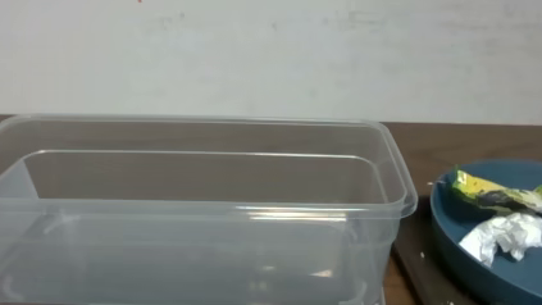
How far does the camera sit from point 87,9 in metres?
0.574

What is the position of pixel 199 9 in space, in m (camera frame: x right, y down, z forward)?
(-0.093, -0.187, 0.565)

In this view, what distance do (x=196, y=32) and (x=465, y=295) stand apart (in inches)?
18.02

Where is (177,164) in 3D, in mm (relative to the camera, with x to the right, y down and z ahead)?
(-86, 12, 389)

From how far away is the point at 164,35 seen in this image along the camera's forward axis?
58.2cm

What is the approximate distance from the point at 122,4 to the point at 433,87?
44.1 centimetres

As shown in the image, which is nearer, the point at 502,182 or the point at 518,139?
the point at 502,182

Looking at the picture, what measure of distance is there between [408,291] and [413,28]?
0.374 metres

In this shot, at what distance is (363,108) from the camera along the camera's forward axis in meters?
0.615

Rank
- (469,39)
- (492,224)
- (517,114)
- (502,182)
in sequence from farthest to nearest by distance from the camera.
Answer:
(517,114) → (469,39) → (502,182) → (492,224)

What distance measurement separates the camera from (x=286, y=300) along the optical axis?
0.957 feet

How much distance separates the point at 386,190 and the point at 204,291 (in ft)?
0.488

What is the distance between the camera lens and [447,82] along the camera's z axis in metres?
0.590

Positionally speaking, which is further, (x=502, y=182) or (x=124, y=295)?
(x=502, y=182)

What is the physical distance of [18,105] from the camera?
25.31 inches

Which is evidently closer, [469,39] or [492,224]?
[492,224]

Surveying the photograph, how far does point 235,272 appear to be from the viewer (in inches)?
10.95

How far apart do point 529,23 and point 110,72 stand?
0.580 m

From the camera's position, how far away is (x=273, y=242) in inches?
10.14

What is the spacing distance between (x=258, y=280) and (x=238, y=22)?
389mm

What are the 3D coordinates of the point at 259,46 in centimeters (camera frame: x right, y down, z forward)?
(-1.5, -14.4, 58.2)

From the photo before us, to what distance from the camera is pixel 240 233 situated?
25.4 centimetres

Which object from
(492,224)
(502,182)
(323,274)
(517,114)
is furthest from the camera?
(517,114)
